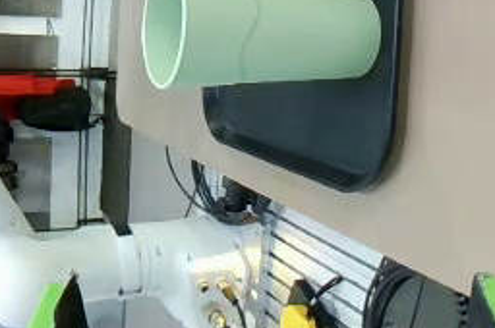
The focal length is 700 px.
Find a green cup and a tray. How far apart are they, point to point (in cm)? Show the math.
Green cup: at (221, 26), depth ≈ 44.1 cm
Tray: at (323, 130), depth ≈ 58.2 cm
Gap in the image plane ≈ 10.5 cm
Depth gap = 58.2 − 44.1 = 14.1 cm
Distance = √(gap in the image plane² + depth gap²) = √(10.5² + 14.1²) = 17.6 cm
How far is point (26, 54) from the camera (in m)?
4.157
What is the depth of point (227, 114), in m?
0.750
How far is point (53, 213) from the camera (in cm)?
434.0
